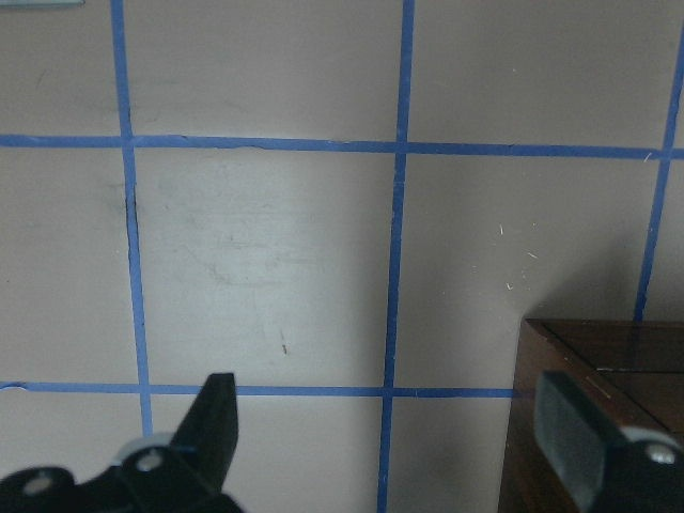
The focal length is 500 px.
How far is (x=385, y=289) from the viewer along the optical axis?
0.468 metres

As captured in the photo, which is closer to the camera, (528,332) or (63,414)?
(528,332)

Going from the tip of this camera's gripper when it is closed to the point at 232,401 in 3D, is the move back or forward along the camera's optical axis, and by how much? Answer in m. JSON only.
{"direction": "back", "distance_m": 0.023}

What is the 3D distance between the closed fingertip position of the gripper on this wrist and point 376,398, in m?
0.350

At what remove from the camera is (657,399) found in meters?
0.326

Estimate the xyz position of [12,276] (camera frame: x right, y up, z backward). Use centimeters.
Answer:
(-31.0, -1.9, -45.6)

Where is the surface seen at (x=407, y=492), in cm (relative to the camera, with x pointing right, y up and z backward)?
(5.9, -24.7, -52.0)

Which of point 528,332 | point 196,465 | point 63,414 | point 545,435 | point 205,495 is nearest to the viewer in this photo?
point 205,495

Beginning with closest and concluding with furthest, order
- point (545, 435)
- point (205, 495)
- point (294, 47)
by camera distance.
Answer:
point (205, 495) < point (545, 435) < point (294, 47)

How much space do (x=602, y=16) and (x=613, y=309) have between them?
0.263 metres

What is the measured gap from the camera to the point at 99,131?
429mm

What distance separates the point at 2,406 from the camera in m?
0.486

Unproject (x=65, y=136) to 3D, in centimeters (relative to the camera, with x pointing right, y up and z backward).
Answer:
(-24.5, 10.2, -42.9)

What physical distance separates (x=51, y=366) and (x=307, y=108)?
1.129 feet

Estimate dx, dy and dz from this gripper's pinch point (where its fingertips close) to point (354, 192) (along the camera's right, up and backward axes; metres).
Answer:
(-0.008, 0.094, -0.287)

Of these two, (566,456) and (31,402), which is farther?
(31,402)

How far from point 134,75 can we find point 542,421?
0.416 meters

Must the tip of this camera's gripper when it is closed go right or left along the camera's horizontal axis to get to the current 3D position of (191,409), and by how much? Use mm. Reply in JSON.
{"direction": "left", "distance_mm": 49}

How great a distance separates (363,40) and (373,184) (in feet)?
0.395

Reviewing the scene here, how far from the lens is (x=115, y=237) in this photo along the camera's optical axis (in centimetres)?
45.0

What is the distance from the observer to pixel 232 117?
42.9 centimetres

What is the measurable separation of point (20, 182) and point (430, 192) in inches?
14.20

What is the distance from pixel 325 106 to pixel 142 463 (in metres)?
0.374

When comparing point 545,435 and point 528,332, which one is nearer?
point 545,435

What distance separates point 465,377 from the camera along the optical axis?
0.490m

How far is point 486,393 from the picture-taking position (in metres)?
0.496

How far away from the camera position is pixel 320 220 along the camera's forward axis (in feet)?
1.481
